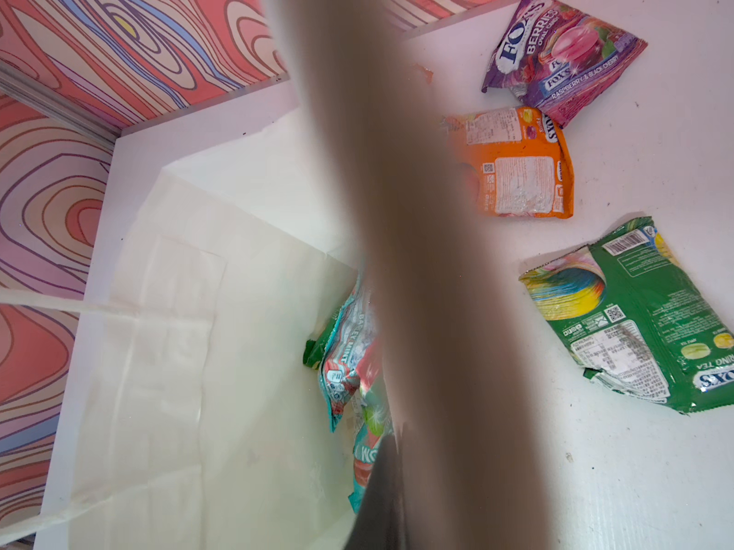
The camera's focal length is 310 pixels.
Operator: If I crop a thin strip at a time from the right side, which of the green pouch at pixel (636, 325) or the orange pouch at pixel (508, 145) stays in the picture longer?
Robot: The orange pouch
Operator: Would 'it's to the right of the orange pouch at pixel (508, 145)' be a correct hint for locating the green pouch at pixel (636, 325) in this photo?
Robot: Yes
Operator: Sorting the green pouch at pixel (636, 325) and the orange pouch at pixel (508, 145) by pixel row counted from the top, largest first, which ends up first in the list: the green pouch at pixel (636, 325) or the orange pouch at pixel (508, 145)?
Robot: The green pouch
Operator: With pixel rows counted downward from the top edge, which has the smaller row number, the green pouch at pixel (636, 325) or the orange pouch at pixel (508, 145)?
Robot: The orange pouch
